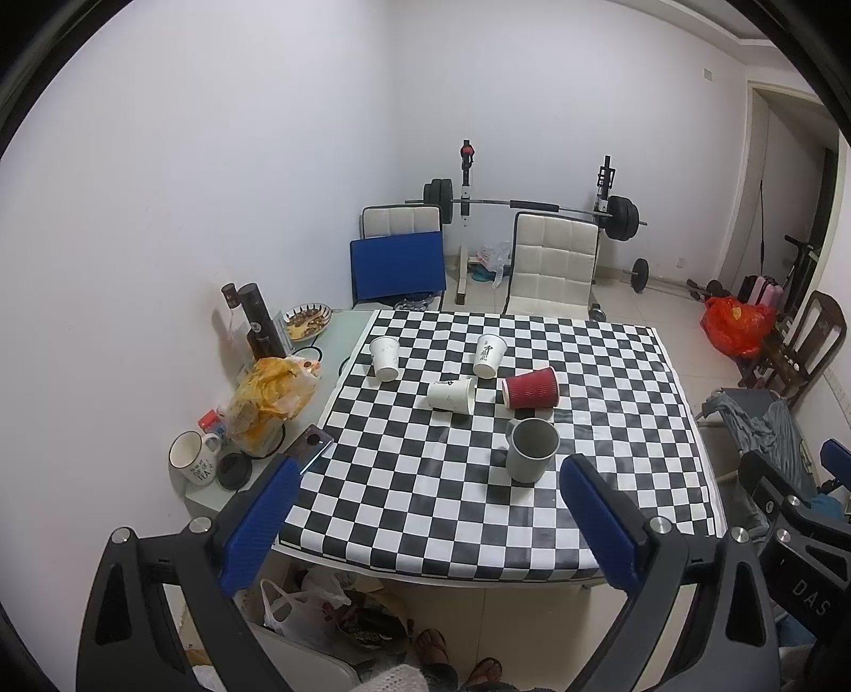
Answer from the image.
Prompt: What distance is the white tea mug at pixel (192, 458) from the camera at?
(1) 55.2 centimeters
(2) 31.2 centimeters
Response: 1

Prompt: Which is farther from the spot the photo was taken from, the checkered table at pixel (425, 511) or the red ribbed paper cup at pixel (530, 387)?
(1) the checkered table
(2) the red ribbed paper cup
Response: 2

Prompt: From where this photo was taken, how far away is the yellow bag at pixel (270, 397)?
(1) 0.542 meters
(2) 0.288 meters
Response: 1

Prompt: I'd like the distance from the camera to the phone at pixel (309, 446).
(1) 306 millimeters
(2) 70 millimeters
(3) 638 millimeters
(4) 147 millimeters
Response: 3

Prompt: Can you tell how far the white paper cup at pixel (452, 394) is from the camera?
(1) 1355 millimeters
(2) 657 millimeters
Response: 2

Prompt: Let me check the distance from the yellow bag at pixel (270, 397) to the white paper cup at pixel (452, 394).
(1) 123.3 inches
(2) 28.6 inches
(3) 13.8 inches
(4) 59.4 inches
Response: 3

